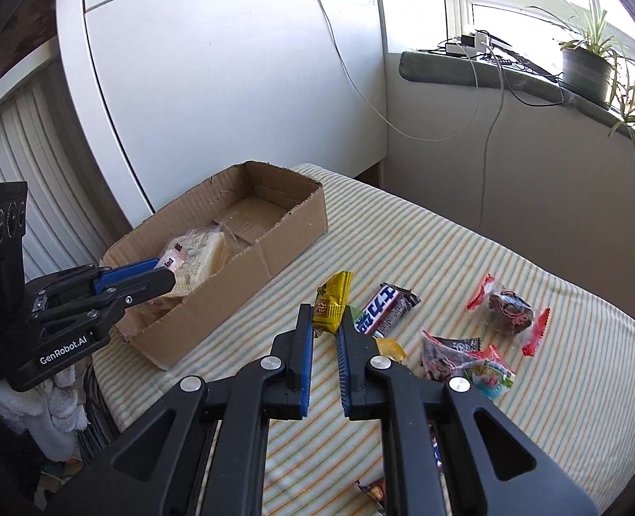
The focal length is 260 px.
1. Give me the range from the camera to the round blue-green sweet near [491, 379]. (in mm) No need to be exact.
I'd say 148 mm.
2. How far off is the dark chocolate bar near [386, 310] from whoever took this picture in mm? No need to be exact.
I'd estimate 206 mm.
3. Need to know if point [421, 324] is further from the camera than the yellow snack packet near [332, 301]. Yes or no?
yes
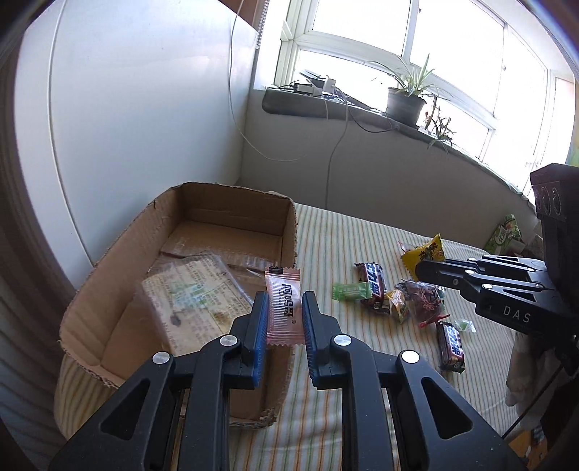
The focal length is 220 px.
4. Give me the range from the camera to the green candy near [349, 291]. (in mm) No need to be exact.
I'd say 248 mm.
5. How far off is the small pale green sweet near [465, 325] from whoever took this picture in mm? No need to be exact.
I'd estimate 217 mm.
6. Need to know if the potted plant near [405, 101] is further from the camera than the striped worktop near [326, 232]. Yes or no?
yes
